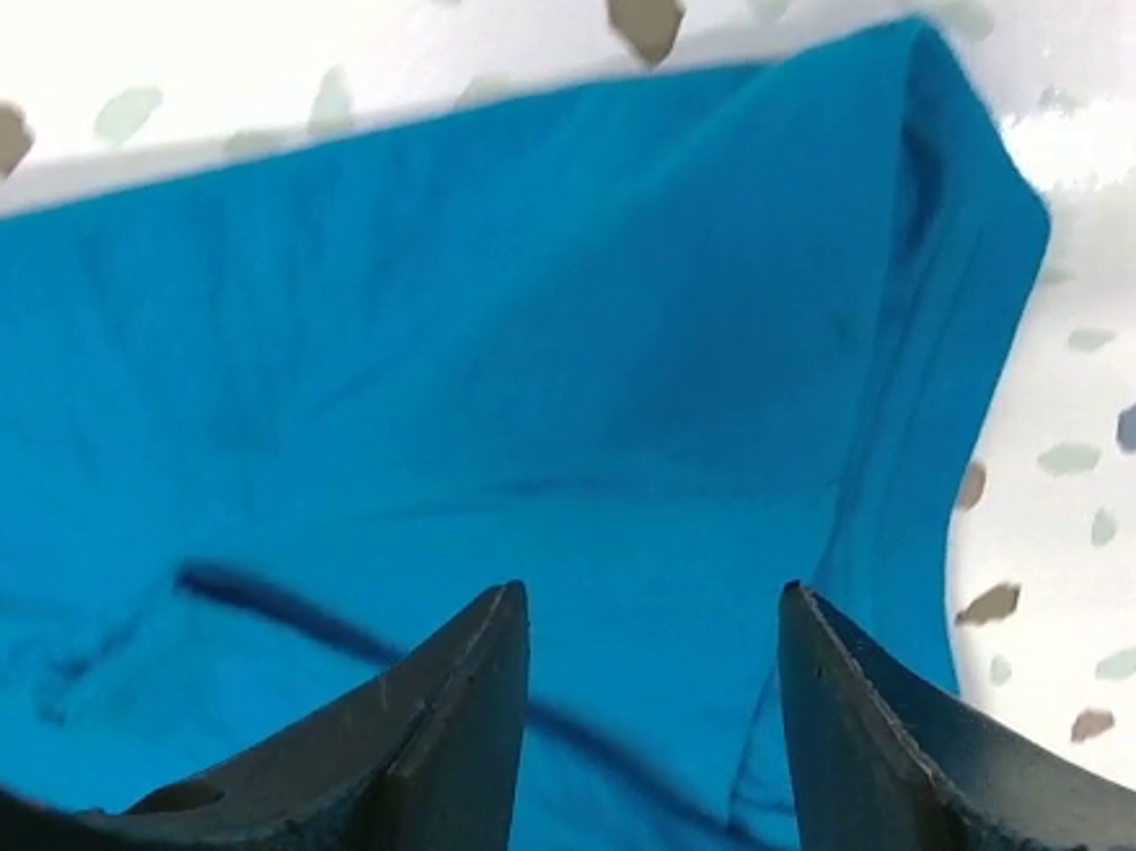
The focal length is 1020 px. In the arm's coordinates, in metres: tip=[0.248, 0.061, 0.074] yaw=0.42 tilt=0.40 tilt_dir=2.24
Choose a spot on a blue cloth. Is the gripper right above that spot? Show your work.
Blue cloth: pixel (648, 350)
Where the gripper would land: (685, 433)
Offset right in the picture ~ -0.007 m
Offset up in the picture ~ 0.018 m
Picture right, in the arm's axes = (cos(yaw), sin(yaw)) = (cos(0.42), sin(0.42)) = (0.913, 0.408)
Picture up, in the arm's axes = (-sin(yaw), cos(yaw)) = (-0.408, 0.913)
Move = offset right * picture right + offset up * picture up = -0.007 * (0.913, 0.408) + 0.018 * (-0.408, 0.913) = (-0.014, 0.014) m
New position = tip + move = (0.248, 0.061) + (-0.014, 0.014) = (0.234, 0.075) m
Distance to move = sqrt((-0.014)**2 + 0.014**2) = 0.01980 m
Lined up (within 0.02 m)? 0.01980 < 0.02, so yes
